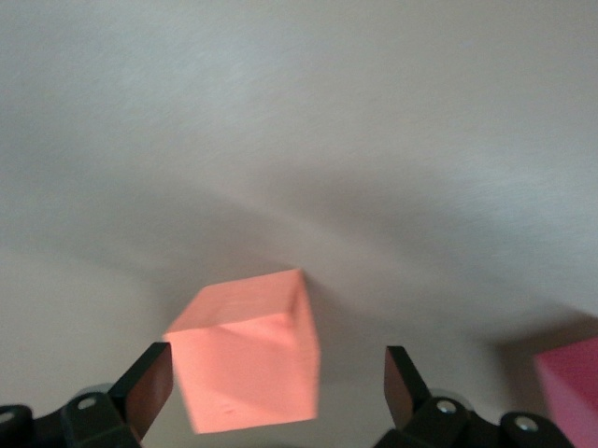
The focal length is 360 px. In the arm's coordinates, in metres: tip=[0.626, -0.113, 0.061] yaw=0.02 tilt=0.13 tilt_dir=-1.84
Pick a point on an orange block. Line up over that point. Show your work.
Orange block: at (244, 341)
Spot straight below the gripper: (280, 355)
Error right in the image ≈ -0.018 m
Error up in the image ≈ 0.008 m
Image right, in the arm's axes = (cos(yaw), sin(yaw)) = (cos(0.02), sin(0.02)) = (1.000, 0.020)
Image up, in the arm's axes = (-sin(yaw), cos(yaw)) = (-0.020, 1.000)
Move = error right × image right + error up × image up = -0.018 × (1.000, 0.020) + 0.008 × (-0.020, 1.000) = (-0.018, 0.008) m
Target = tip + move = (0.626, -0.113) + (-0.018, 0.008) = (0.608, -0.105) m
Distance to move = √((-0.018)² + 0.008²) = 0.01970 m
Already lined up (within 0.02 m)? 0.01970 < 0.02, so yes
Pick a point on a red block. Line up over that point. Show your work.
Red block: at (567, 369)
Spot straight below the gripper: (280, 355)
Error right in the image ≈ 0.164 m
Error up in the image ≈ -0.034 m
Image right, in the arm's axes = (cos(yaw), sin(yaw)) = (cos(0.02), sin(0.02)) = (1.000, 0.020)
Image up, in the arm's axes = (-sin(yaw), cos(yaw)) = (-0.020, 1.000)
Move = error right × image right + error up × image up = 0.164 × (1.000, 0.020) + (-0.034) × (-0.020, 1.000) = (0.165, -0.031) m
Target = tip + move = (0.626, -0.113) + (0.165, -0.031) = (0.791, -0.144) m
Distance to move = √(0.165² + (-0.031)²) = 0.168 m
Already lined up (within 0.02 m)? 0.168 ≥ 0.02, so no
